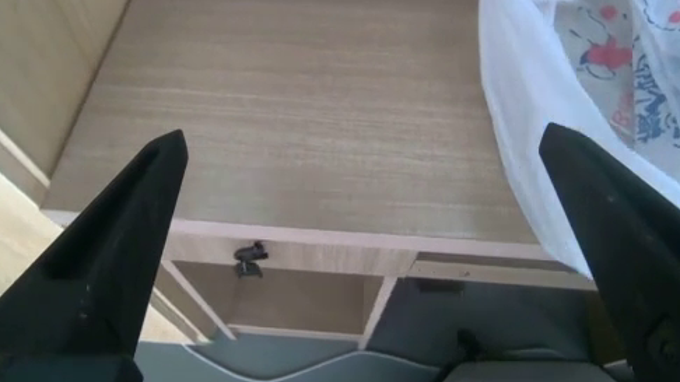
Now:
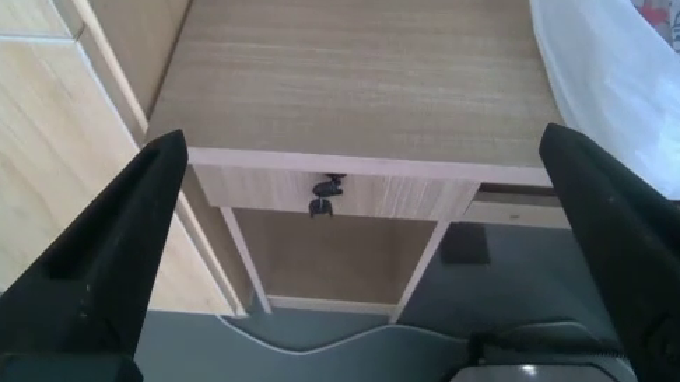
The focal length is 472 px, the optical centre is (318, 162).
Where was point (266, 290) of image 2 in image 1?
[226, 321]
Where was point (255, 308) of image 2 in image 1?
[218, 335]
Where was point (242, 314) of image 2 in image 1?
[205, 340]
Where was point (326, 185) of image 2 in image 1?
[248, 250]
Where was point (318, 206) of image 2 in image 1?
[242, 269]
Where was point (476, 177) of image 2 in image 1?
[412, 246]
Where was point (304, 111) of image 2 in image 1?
[222, 170]
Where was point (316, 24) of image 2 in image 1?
[247, 65]
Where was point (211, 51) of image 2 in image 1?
[128, 97]
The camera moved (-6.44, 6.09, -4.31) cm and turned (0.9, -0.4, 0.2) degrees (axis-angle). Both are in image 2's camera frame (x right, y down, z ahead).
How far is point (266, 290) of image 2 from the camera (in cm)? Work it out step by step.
In image 1: (226, 321)
Lens distortion: small
With the camera's turn undone = (226, 321) rotated by (-0.9, 0.4, -0.2) degrees = (229, 329)
Parallax in y = 329 - 290 = 39 px
Pixels from centre = 329 - 162 = 167 px
Depth = (focal length * move down - pixels from centre * move ahead) / parallax = (472 * 6.09 - 167 * (-4.31)) / 39 = (2874.48 - (-719.77)) / 39 = 3594.25 / 39 = 92.2 cm
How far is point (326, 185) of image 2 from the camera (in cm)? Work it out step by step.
In image 1: (248, 250)
Lens distortion: small
With the camera's turn undone = (248, 250) rotated by (-0.9, 0.4, -0.2) degrees = (251, 258)
Parallax in x = 251 - 326 = -75 px
Pixels from centre = 251 - 318 = -67 px
Depth = (focal length * move right - pixels from centre * move ahead) / parallax = (472 * (-6.44) - (-67) * (-4.31)) / (-75) = (-3039.68 - 288.77) / (-75) = -3328.45 / (-75) = 44.4 cm
